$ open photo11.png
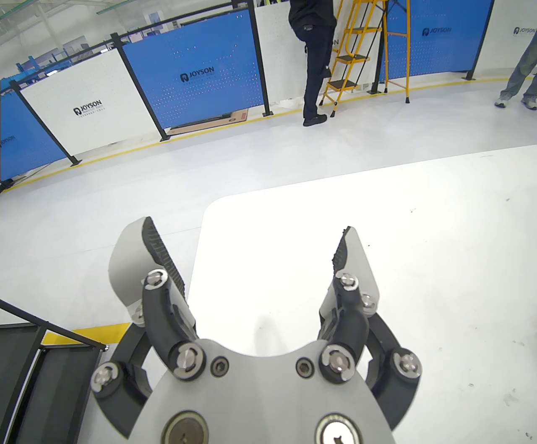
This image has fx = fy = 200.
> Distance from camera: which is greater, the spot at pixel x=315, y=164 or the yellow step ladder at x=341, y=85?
the yellow step ladder at x=341, y=85
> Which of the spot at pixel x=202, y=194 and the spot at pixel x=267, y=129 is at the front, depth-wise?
the spot at pixel x=202, y=194
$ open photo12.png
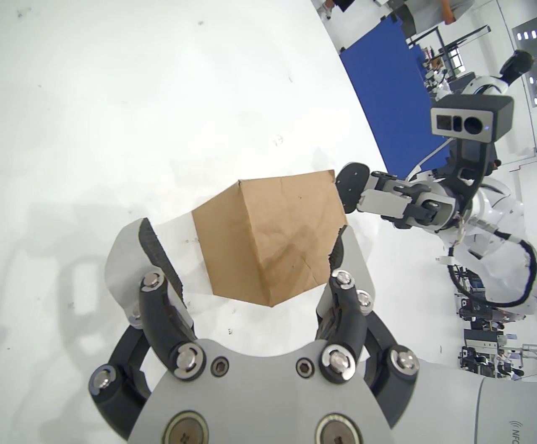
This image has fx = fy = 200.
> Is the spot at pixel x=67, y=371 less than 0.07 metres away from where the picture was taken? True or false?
false
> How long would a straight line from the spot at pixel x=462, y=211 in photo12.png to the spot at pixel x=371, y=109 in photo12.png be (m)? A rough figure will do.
0.8 metres
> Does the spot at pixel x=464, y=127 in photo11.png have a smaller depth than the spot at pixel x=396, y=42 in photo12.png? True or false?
false
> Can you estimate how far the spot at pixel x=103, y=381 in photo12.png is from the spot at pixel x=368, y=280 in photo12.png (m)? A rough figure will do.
0.1 metres
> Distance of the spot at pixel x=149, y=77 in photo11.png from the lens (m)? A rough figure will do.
2.2 metres
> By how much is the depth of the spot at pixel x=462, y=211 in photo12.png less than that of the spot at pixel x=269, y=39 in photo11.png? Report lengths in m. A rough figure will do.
1.8 metres
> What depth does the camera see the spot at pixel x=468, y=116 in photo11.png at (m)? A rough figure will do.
1.8 metres
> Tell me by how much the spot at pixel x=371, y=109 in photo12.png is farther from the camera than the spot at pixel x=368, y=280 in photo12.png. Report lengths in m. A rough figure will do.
0.8 metres
